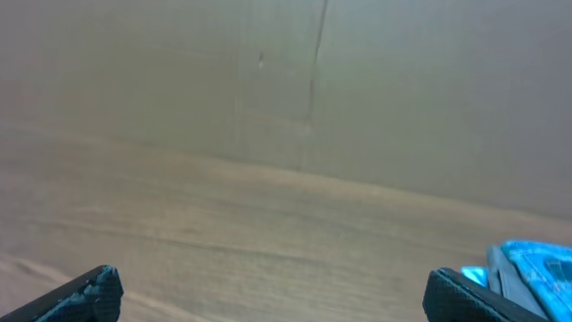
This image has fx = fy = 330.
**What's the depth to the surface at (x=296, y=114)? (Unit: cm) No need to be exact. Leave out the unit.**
63

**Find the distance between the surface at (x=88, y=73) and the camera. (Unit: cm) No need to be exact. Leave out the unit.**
68

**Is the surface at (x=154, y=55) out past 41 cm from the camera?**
yes

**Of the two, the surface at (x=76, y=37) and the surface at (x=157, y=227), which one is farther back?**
surface at (x=76, y=37)

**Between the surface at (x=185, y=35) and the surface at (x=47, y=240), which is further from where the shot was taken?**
surface at (x=185, y=35)

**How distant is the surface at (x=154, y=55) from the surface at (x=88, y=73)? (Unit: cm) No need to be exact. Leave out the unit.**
17

